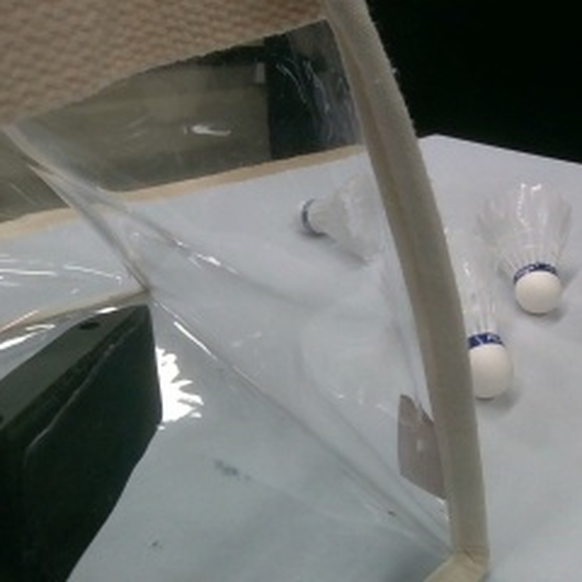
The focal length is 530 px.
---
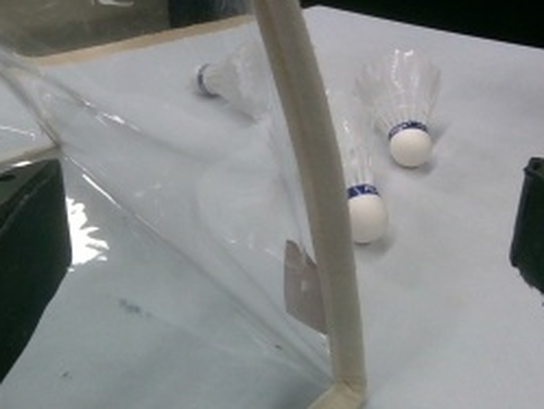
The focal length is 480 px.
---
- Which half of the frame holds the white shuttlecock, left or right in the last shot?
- right
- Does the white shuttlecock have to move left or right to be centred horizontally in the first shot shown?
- left
